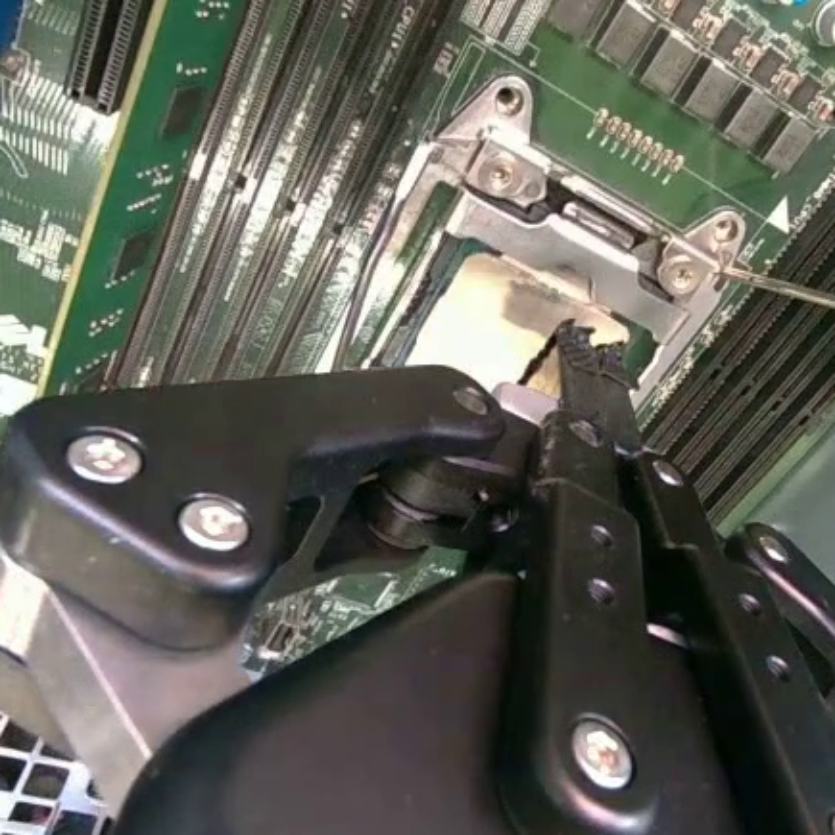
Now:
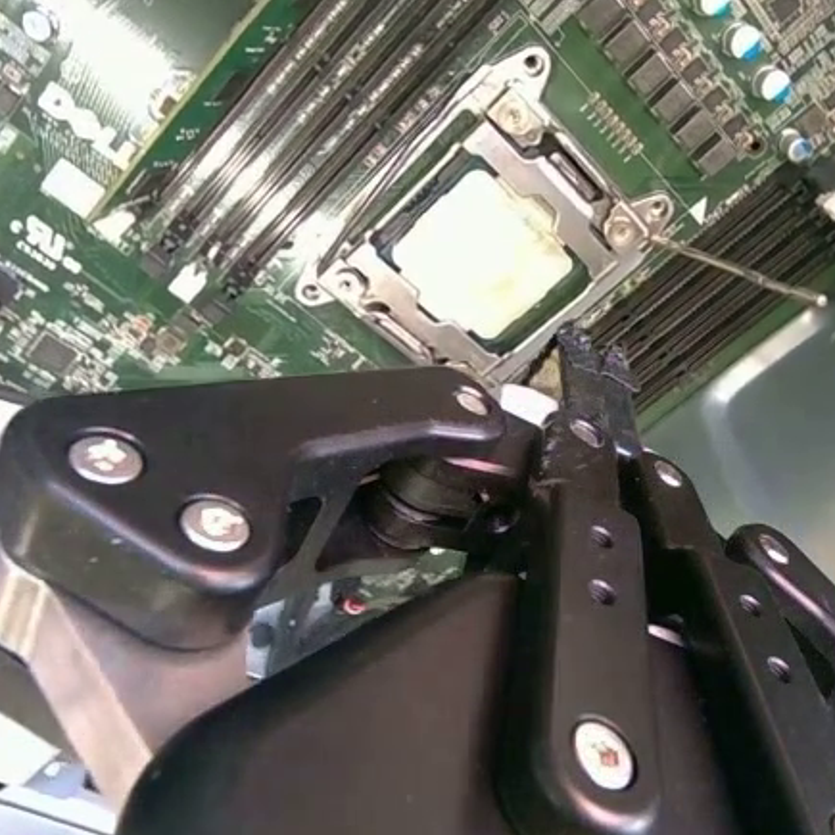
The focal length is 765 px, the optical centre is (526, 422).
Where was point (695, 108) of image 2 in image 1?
[744, 89]
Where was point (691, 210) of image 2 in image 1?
[770, 218]
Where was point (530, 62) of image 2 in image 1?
[504, 97]
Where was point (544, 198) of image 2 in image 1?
[569, 265]
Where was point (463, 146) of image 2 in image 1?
[447, 231]
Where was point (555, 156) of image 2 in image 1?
[570, 207]
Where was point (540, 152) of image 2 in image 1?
[548, 208]
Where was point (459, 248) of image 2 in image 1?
[480, 352]
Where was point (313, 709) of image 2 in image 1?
on the gripper
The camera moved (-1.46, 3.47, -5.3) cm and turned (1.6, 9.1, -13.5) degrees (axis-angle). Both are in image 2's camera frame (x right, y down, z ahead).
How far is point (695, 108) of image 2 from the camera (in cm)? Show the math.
Same point in image 1: (744, 89)
Lens distortion: small
Without the rotation = (744, 89) rotated by (-1.6, -9.1, 13.5) degrees = (682, 169)
Shift in y = 169 - 108 = 61 px
Pixels from centre = 169 - 422 = -253 px
Depth = (focal length * move down - pixels from centre * move ahead) / shift = (765 * 3.47 - (-253) * (-5.3)) / 61 = (2654.55 - 1340.9) / 61 = 1313.65 / 61 = 21.5 cm
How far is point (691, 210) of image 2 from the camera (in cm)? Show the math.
Same point in image 1: (770, 218)
Lens distortion: small
Without the rotation = (770, 218) rotated by (-1.6, -9.1, 13.5) degrees = (678, 294)
Shift in y = 294 - 210 = 84 px
Pixels from centre = 294 - 422 = -128 px
Depth = (focal length * move down - pixels from centre * move ahead) / shift = (765 * 3.47 - (-128) * (-5.3)) / 84 = (2654.55 - 678.4) / 84 = 1976.15 / 84 = 23.5 cm
